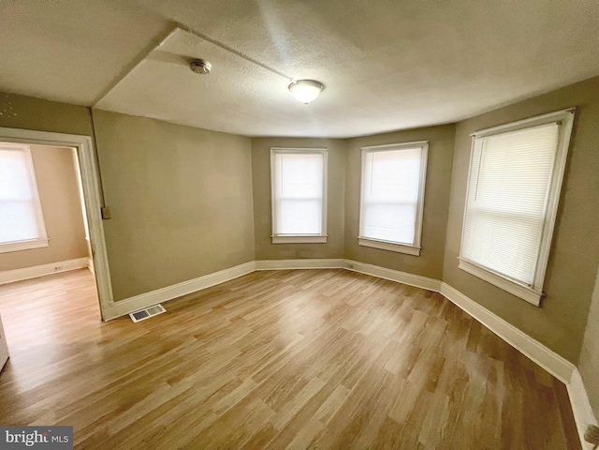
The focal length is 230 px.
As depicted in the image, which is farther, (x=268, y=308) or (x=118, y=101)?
(x=268, y=308)

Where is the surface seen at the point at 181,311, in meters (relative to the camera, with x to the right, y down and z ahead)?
(-1.53, 1.12, 2.95)

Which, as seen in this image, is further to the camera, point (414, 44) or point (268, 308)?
point (268, 308)

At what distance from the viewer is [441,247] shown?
3361 mm

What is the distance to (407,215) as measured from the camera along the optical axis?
362cm

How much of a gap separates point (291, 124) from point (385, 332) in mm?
2850

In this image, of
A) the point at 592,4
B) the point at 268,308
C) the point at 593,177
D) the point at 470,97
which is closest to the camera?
the point at 592,4

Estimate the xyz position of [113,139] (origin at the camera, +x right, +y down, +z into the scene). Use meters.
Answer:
(-2.16, -1.00, 2.64)

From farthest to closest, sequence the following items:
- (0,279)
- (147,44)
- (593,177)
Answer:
1. (0,279)
2. (593,177)
3. (147,44)

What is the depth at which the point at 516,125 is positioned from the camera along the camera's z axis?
2.28m

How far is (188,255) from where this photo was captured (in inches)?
136

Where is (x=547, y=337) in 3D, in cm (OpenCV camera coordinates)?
(222, 100, 204)

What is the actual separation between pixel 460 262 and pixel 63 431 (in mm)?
4085

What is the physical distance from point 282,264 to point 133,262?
2352mm

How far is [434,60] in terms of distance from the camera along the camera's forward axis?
1.52m

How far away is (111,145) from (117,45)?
1.69 meters

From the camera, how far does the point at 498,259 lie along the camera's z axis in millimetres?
2506

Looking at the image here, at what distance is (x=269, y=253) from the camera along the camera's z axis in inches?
172

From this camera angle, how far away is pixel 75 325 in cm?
263

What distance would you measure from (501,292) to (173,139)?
442 centimetres

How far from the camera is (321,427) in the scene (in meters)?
1.51

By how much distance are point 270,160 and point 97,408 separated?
11.7ft
